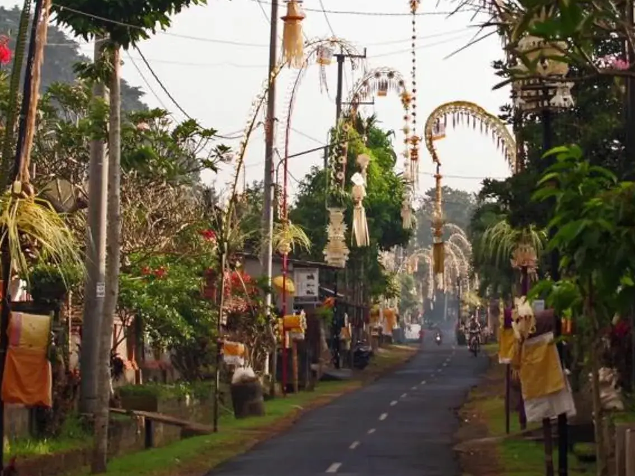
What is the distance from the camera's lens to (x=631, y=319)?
13.6 metres

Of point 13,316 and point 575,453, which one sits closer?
point 13,316

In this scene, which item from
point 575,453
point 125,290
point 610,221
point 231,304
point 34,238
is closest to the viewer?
point 610,221

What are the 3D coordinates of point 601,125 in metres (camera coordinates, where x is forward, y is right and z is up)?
(32.29, 5.17, 2.05)

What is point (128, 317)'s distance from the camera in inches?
1743

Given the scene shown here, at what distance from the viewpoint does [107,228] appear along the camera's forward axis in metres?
30.3

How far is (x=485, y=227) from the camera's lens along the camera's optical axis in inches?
2557

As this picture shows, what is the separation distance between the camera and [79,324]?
41.2m

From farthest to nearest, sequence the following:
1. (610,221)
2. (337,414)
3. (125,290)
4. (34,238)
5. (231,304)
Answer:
(231,304) → (337,414) → (125,290) → (34,238) → (610,221)

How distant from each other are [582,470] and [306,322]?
142 ft

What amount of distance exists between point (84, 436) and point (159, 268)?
9939mm

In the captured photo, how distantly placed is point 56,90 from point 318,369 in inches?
1822

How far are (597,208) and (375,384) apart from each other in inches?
2350

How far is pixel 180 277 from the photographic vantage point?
1765 inches

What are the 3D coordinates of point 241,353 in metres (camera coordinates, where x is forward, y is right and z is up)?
(52.62, -2.22, -3.37)

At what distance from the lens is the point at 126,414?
36.4 metres

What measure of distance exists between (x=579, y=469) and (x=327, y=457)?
612 cm

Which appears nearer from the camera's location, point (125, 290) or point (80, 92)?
point (80, 92)

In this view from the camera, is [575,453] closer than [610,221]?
No

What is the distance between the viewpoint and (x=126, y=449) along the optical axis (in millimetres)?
35105

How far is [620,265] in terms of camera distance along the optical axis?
1209 cm

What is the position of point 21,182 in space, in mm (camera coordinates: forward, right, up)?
(23617, -3891, 741)

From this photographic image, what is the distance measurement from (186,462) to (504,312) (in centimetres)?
1366
